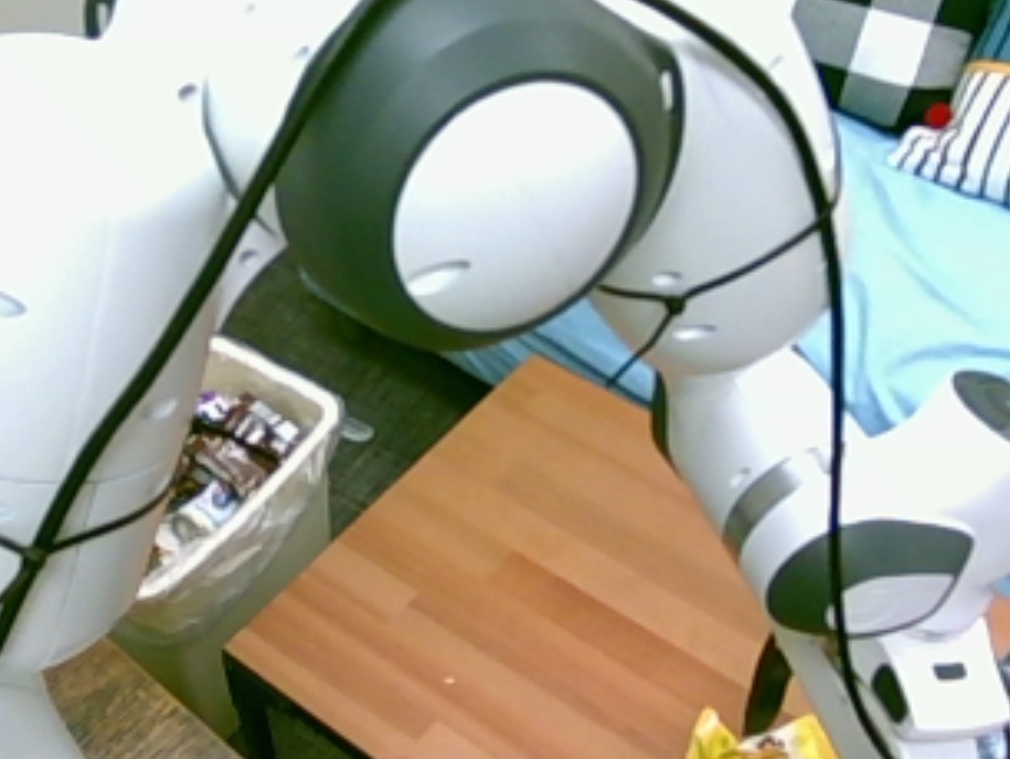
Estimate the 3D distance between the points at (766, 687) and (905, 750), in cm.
17.2
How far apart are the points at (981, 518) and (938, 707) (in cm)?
11.4
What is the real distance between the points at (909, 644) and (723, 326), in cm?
32.6
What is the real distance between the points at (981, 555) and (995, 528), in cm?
1.9
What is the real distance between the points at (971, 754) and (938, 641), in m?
0.064
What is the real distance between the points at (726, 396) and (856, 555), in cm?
11.2
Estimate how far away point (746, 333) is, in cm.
47.5
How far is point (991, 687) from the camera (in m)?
0.707
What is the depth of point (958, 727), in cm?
69.3
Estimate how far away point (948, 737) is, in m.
0.695
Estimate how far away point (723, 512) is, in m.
0.670
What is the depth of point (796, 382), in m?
0.683
